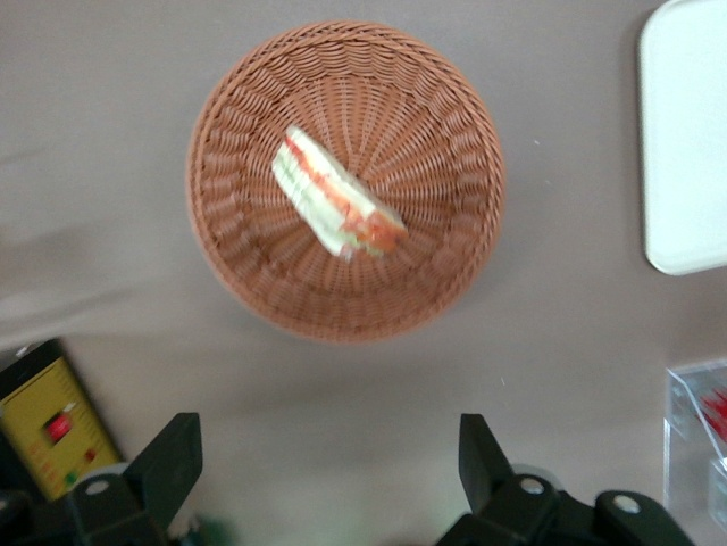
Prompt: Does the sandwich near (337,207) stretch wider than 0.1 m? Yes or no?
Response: no

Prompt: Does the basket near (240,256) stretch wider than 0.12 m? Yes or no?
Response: yes

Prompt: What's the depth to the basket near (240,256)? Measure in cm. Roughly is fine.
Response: ~44 cm

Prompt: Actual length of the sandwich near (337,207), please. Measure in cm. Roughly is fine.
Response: ~14 cm

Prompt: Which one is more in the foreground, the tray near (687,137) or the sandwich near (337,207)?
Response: the sandwich

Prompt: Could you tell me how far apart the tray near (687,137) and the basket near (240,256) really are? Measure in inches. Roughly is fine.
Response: ~18 in

